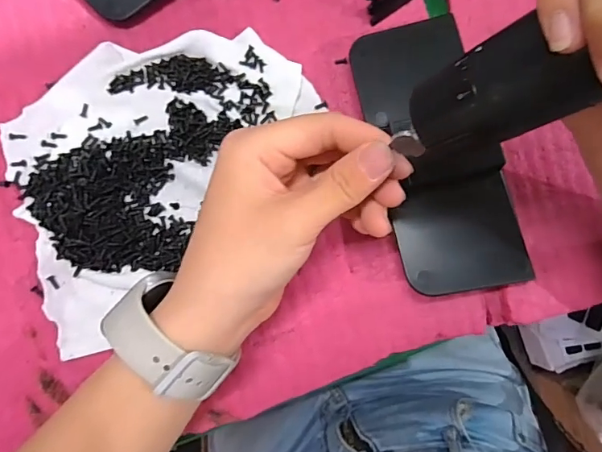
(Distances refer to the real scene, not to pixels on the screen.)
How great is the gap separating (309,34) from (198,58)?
0.229ft

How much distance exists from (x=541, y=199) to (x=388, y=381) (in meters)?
0.277

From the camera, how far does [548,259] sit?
0.258 meters

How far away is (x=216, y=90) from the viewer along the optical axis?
28.2 cm

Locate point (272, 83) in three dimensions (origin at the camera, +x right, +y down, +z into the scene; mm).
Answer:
(-16, -88, 280)

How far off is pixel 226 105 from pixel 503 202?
0.574 ft

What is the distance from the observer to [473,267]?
244 mm

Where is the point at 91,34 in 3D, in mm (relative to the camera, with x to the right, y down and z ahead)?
(-127, -120, 299)

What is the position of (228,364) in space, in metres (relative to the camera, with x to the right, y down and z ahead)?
(-0.032, 0.065, 0.223)

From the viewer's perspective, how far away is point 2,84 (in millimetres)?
300

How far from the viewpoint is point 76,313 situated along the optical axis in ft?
0.919

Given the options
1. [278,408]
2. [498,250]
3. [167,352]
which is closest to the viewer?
[167,352]

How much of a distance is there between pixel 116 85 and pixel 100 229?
87 millimetres

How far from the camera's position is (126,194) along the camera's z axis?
283 millimetres

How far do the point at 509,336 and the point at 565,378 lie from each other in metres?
0.176

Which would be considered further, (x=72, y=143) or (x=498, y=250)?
(x=72, y=143)

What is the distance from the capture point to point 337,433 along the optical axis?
1.320ft

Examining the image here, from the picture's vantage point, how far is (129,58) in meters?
0.286

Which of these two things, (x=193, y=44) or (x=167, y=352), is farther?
(x=193, y=44)

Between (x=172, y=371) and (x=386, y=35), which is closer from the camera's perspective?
(x=172, y=371)

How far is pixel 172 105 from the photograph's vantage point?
0.285m

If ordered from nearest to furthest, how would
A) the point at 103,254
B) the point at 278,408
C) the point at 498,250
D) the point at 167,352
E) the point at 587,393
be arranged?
the point at 167,352
the point at 498,250
the point at 103,254
the point at 278,408
the point at 587,393

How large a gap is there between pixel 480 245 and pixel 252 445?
0.368 m
